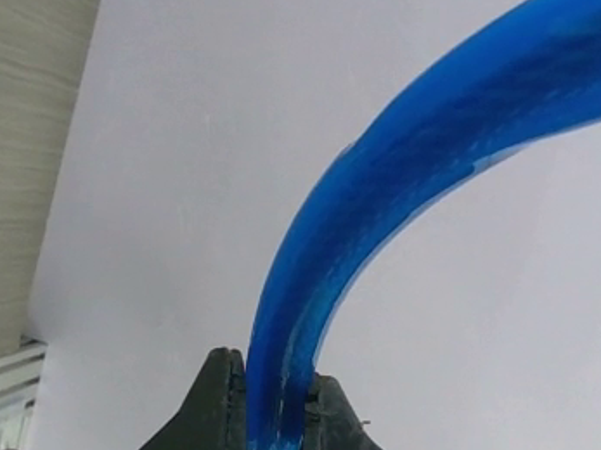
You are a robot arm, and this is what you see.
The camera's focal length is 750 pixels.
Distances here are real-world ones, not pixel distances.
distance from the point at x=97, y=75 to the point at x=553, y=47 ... 83.1 centimetres
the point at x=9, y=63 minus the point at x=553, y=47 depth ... 60.9 centimetres
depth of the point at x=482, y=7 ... 78.6 centimetres
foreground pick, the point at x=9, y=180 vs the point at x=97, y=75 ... The point at x=9, y=180
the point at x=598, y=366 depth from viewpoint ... 76.7 centimetres
